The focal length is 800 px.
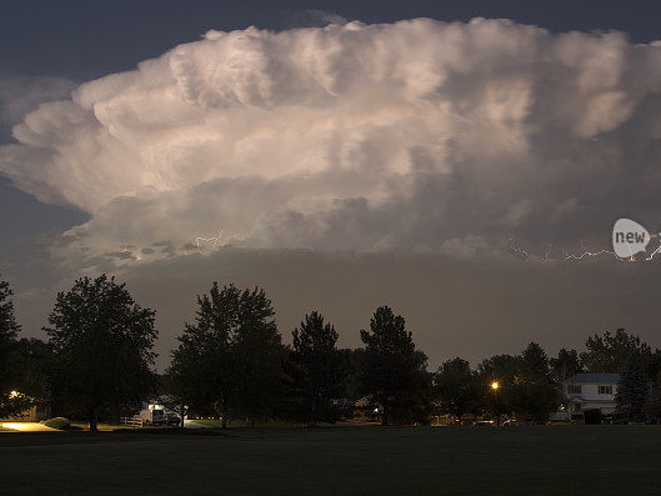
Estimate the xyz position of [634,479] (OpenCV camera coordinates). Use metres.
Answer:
(9.66, 7.37, 24.77)

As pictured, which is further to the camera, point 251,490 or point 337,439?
point 337,439

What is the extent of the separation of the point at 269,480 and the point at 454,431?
54898 millimetres

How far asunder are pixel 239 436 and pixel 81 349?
74.4 ft

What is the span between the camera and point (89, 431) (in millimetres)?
79453

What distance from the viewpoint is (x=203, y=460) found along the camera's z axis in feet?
115

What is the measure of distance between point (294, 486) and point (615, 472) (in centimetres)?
1168

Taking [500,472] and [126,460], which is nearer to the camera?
[500,472]

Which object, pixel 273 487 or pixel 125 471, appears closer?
pixel 273 487

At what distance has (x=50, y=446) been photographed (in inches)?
1848

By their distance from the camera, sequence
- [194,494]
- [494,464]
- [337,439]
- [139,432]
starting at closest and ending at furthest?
[194,494] < [494,464] < [337,439] < [139,432]

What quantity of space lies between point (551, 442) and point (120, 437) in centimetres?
3274

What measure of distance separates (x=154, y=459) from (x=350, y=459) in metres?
8.79

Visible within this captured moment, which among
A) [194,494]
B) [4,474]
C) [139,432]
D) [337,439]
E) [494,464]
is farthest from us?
[139,432]

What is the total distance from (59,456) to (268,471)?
39.2 ft

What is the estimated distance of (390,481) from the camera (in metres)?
25.2

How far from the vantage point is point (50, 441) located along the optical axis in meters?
55.9

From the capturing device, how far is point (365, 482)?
24.9 meters

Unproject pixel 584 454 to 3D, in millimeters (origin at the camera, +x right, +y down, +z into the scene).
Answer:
(12675, 10313, 39039)

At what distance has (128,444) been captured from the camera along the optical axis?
5048 cm

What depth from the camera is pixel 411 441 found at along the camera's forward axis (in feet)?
184

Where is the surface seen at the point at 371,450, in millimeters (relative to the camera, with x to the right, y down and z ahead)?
(2369, 11473, 45158)

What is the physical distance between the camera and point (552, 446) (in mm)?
46724
